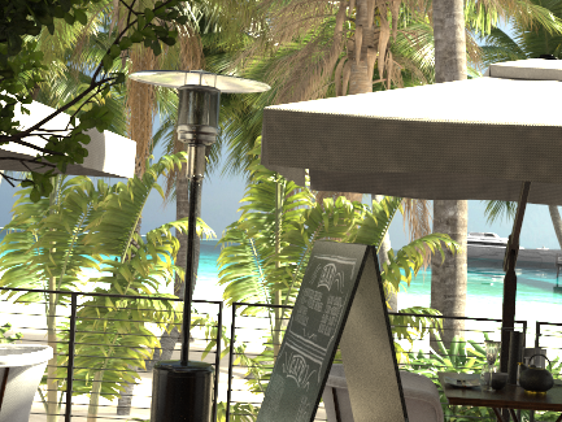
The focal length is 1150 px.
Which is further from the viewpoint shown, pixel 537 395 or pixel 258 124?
pixel 258 124

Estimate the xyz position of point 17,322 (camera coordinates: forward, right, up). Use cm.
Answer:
(4118, -919, -394)

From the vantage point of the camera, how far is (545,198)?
6578mm

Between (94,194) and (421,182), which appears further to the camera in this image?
(94,194)

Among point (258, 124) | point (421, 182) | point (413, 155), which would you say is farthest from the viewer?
point (258, 124)

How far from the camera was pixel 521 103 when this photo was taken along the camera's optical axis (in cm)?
463

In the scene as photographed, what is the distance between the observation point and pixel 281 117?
170 inches

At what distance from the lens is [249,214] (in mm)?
12987

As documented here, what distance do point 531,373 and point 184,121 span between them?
2.09 meters

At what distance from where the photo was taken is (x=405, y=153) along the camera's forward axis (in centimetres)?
428

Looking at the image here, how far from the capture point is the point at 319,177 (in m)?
6.70

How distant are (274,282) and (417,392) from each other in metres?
7.56

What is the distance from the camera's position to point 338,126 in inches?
170

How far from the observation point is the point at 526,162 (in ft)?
13.9

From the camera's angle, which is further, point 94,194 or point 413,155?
point 94,194

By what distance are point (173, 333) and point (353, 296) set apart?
24938mm

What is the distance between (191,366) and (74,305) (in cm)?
126

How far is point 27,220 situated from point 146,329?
206 cm

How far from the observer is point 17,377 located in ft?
17.4

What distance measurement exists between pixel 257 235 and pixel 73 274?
2015 millimetres

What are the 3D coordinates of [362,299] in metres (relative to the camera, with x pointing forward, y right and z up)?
(3.82, 0.27, -0.29)

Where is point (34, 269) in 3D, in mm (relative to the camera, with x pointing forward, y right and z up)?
(12222, -2547, -616)

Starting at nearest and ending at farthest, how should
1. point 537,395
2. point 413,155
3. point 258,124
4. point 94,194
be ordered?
point 413,155, point 537,395, point 94,194, point 258,124
